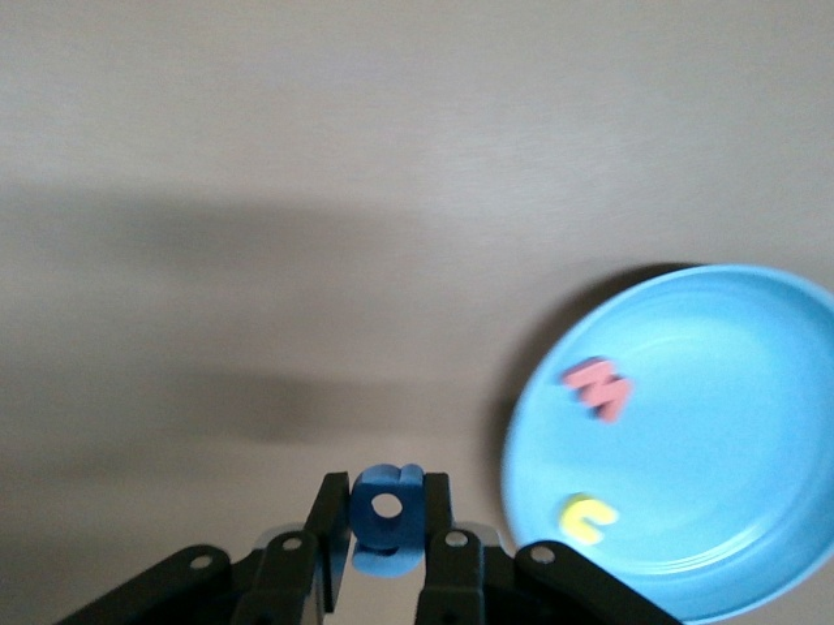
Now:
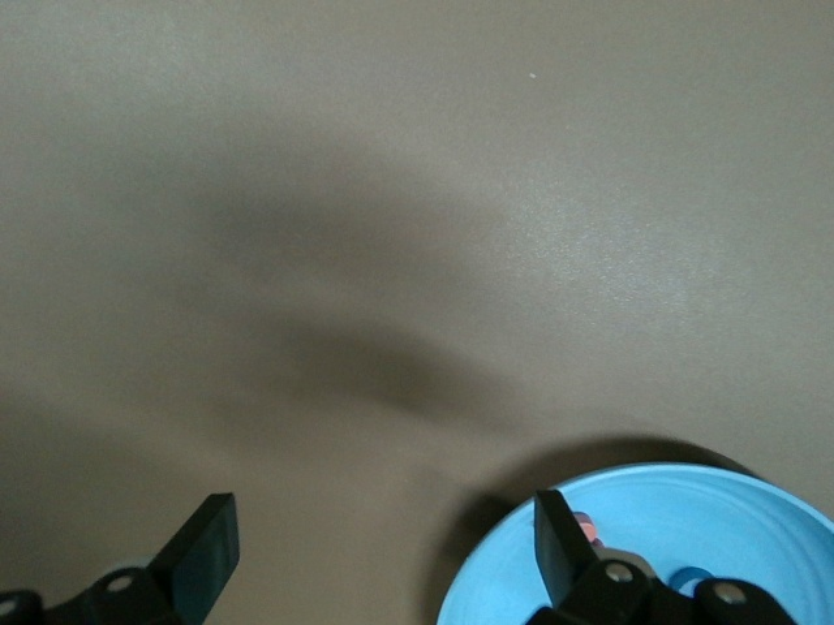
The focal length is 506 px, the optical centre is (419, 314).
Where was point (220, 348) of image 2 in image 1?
[224, 332]
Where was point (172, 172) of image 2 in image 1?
[118, 184]
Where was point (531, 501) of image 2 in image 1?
[547, 357]
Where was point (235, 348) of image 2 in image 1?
[237, 327]
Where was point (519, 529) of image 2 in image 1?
[545, 390]
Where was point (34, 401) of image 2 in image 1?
[68, 448]
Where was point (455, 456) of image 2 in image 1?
[468, 350]
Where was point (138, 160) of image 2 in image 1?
[81, 185]
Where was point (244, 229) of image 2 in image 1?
[205, 214]
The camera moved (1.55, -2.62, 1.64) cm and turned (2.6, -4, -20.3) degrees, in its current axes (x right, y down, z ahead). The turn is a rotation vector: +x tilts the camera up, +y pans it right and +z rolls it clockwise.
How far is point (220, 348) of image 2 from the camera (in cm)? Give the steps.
Match in image 1: (224, 332)
Lens distortion: small
Corrected for the turn = (224, 332) rotated by (-2.6, 4, 20.3) degrees = (265, 293)
Shift in y = 293 - 348 = -55 px
Pixels from centre = 293 - 314 = -21 px
Depth = (focal length · move down - pixels from centre · move ahead) / shift = (506 · (-2.62) - (-21) · 1.64) / (-55) = (-1325.72 - (-34.44)) / (-55) = -1291.28 / (-55) = 23.5 cm
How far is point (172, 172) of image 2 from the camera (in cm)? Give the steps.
Match in image 1: (118, 184)
Lens distortion: small
Corrected for the turn = (118, 184) rotated by (-2.6, 4, 20.3) degrees = (223, 126)
Shift in x = 223 - 172 = 51 px
Pixels from centre = 223 - 419 = -196 px
Depth = (focal length · move right - pixels from centre · move ahead) / shift = (506 · 1.55 - (-196) · 1.64) / 51 = (784.3 - (-321.44)) / 51 = 1105.74 / 51 = 21.7 cm
